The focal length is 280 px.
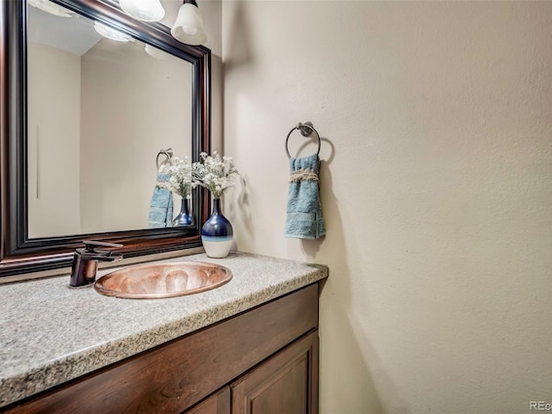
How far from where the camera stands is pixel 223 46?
1.45 meters

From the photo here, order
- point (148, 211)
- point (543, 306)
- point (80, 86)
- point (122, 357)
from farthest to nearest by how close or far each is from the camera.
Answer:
point (148, 211), point (80, 86), point (543, 306), point (122, 357)

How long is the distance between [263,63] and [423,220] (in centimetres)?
96

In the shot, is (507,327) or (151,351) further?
(507,327)

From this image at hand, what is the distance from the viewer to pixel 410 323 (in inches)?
36.3

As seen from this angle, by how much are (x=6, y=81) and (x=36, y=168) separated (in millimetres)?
254

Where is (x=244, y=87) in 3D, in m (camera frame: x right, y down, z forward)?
(-0.15, -0.57, 1.36)

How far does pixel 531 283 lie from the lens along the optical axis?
74cm

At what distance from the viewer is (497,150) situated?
0.78 m

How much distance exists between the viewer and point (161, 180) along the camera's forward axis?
1.25 metres

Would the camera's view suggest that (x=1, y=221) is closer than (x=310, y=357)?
Yes

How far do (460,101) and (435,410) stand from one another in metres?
0.97

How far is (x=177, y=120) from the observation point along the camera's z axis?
131 cm

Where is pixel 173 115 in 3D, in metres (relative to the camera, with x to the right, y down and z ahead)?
(-0.47, -0.42, 1.30)

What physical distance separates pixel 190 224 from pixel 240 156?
1.33ft

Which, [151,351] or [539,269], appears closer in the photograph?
[151,351]

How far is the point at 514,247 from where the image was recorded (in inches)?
30.0

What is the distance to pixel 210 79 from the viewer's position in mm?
1380

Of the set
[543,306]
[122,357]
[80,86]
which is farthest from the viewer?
[80,86]

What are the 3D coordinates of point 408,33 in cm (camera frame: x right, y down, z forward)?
(44, -57, 92)

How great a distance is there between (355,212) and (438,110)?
1.38 feet

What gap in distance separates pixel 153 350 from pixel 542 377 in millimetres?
989

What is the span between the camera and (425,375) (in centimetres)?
90
